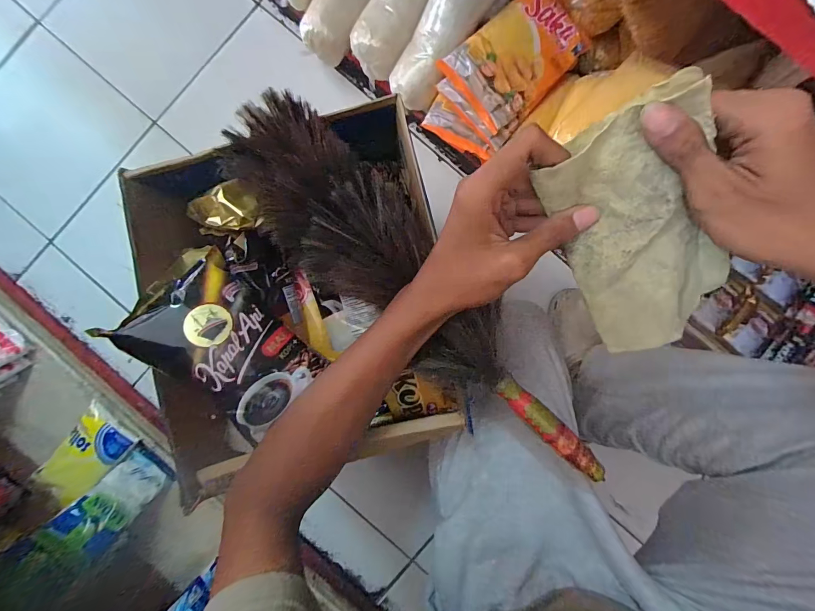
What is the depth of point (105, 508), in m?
0.558
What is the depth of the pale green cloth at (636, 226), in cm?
22.6
